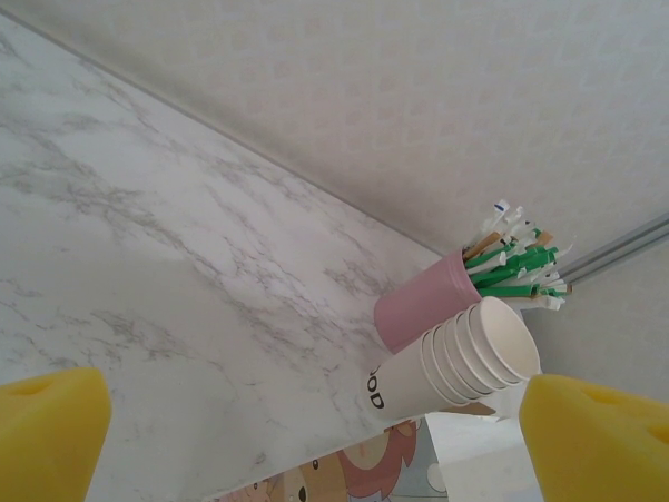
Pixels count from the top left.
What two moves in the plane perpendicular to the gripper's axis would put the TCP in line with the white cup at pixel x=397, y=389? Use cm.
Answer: right: 9.0 cm, down: 28.8 cm
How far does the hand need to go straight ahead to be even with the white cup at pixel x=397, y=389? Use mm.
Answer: 284 mm
